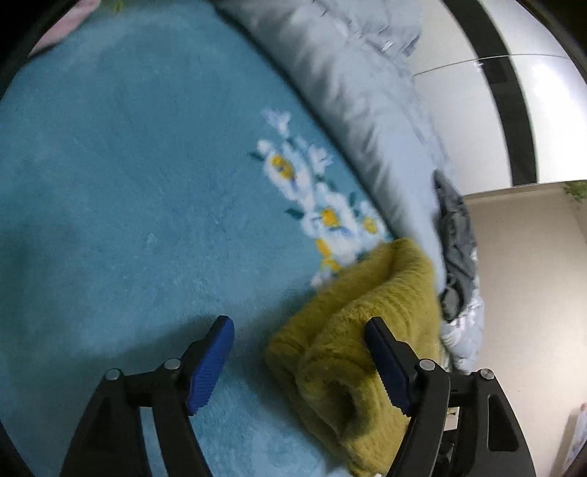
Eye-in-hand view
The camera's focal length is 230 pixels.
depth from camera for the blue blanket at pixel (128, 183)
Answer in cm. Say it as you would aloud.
nine centimetres
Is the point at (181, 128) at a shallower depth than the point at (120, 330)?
no
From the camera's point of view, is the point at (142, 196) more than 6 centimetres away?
yes
